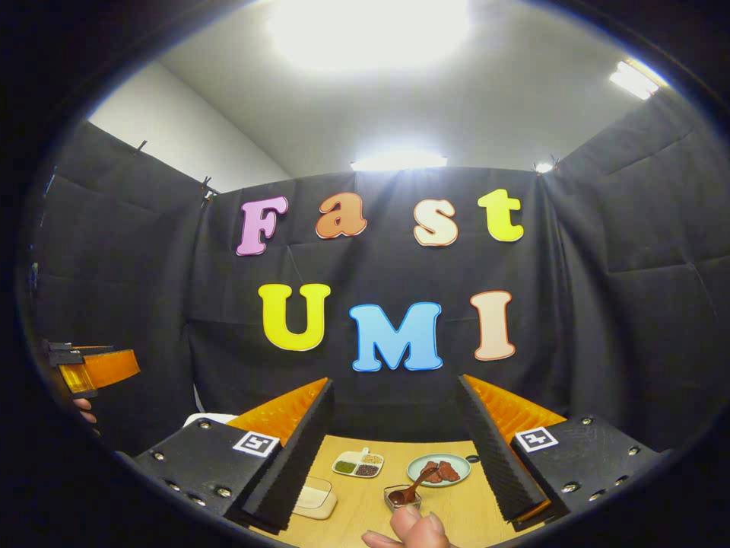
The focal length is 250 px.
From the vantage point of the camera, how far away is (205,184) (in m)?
1.133

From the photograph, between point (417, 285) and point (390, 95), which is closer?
point (417, 285)

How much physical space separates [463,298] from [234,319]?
0.973 m

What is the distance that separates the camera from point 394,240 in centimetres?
94.1

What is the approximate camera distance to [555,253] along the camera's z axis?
2.488 ft

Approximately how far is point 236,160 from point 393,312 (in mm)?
2334

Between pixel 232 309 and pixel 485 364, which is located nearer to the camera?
pixel 485 364

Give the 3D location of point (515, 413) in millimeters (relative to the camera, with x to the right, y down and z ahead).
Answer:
(70, 76, 81)

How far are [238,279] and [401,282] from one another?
727 mm

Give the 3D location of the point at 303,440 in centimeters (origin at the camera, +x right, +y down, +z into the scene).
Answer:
(-2.9, 7.9, 7.8)

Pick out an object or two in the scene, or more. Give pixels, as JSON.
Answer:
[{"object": "wooden spoon", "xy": [409, 493]}]

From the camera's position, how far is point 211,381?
945 mm

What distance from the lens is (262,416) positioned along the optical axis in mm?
90

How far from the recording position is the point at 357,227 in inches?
38.43

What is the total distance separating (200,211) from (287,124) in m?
1.537

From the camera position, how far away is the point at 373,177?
102.9 cm

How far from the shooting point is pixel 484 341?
0.786 m

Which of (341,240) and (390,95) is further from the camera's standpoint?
(390,95)
